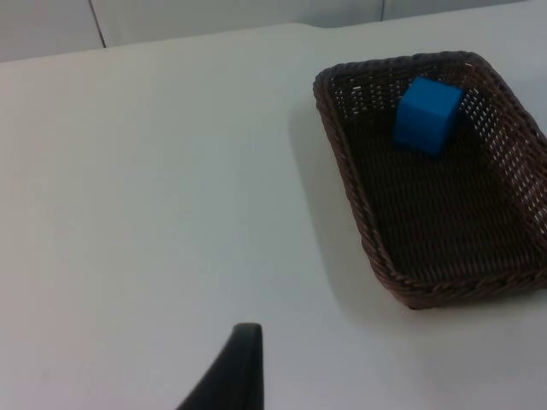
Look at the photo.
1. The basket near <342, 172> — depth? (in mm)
I'd say 467 mm.
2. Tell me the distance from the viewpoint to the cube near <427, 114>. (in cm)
It's roughly 51.3 cm from the lens.
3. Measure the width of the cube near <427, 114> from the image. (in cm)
The cube near <427, 114>: about 5.9 cm.
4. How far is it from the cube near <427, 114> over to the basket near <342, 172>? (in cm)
They're about 11.6 cm apart.
